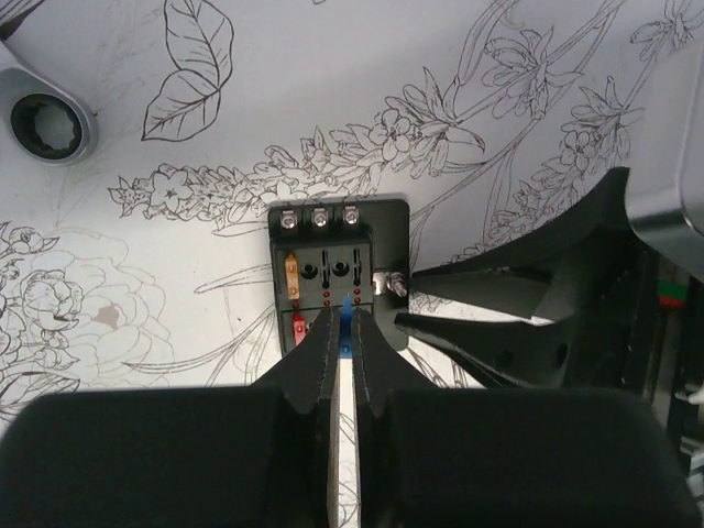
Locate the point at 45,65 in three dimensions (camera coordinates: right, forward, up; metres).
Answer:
(-0.128, 0.178, 0.084)

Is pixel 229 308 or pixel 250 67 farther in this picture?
pixel 229 308

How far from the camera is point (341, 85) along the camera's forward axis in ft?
0.651

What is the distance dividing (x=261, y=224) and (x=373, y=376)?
0.144m

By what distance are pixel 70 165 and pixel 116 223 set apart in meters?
0.031

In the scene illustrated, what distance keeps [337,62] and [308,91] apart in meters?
0.018

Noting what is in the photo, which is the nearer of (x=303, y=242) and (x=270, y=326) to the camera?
(x=303, y=242)

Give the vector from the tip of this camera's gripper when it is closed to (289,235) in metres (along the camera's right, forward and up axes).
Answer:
(-0.024, 0.060, 0.032)

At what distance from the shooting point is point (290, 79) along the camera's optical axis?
195mm

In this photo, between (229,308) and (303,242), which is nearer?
(303,242)

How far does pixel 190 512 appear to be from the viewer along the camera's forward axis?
0.029 metres

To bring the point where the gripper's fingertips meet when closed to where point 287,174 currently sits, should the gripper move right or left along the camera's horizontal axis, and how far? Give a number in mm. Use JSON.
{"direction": "left", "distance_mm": 25}

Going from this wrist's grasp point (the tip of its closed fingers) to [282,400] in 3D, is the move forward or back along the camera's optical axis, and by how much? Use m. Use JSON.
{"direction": "back", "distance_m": 0.115}

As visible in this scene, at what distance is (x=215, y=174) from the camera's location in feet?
0.665

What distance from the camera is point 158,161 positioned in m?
0.197

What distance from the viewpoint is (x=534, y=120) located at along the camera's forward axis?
218 mm

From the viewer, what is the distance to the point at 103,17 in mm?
176

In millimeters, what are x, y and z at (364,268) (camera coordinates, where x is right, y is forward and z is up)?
(6, 207, -2)

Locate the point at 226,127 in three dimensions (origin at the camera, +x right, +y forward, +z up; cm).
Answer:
(-5.8, 19.7, 6.3)

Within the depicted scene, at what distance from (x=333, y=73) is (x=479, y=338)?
0.436 feet

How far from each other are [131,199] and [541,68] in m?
0.207

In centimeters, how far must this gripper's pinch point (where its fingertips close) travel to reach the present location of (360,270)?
6.1

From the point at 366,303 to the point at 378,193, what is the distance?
56 millimetres

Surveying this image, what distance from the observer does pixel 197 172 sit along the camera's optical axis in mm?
201

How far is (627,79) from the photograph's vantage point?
218 millimetres
